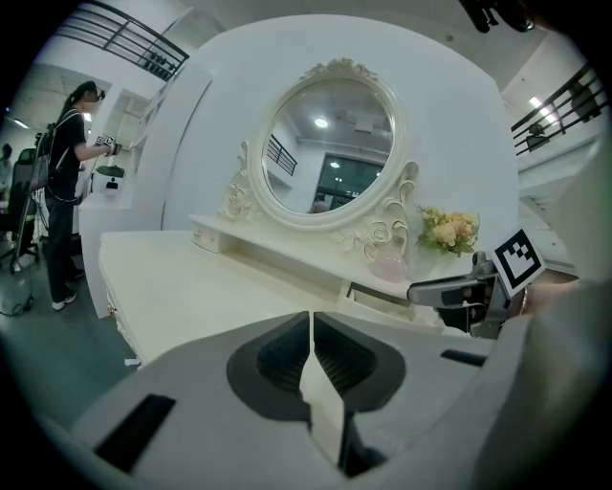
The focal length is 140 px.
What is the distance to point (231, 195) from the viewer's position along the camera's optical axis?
19.63 inches

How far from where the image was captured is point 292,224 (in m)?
0.434

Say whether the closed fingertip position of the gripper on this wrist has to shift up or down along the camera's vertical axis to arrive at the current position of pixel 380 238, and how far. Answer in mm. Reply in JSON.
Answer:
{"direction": "up", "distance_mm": 66}

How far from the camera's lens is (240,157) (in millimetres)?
478

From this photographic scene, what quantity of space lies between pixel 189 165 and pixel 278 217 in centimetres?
77.3

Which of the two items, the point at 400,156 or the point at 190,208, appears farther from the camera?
the point at 190,208

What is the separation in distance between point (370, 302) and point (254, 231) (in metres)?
0.399

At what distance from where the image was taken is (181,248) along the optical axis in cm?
36.2

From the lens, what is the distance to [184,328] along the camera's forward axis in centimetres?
13.9

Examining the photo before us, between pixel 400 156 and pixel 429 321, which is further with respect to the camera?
pixel 400 156

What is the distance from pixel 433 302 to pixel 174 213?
123.3cm

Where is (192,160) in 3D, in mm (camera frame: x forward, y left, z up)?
(660, 687, 501)

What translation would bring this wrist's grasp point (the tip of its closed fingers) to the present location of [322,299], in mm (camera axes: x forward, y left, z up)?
(225, -29, -81)

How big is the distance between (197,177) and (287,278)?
0.760 meters

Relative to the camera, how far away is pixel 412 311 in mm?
245

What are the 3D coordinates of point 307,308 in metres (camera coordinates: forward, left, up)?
(0.281, 0.000, -0.133)

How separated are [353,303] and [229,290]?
23.2cm

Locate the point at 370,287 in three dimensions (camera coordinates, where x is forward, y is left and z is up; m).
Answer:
(0.261, -0.123, -0.086)

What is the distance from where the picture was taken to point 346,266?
0.341 metres

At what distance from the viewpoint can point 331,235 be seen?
0.412 m

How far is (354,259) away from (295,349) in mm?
343

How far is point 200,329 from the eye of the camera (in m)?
0.150

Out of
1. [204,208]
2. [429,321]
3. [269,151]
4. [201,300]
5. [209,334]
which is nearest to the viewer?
[209,334]

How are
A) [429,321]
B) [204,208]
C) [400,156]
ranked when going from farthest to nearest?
1. [204,208]
2. [400,156]
3. [429,321]

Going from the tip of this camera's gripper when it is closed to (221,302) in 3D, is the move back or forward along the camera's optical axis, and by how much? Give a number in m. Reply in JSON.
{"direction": "forward", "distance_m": 0.109}

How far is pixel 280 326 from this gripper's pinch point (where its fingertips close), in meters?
0.042

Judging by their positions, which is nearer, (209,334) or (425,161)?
(209,334)
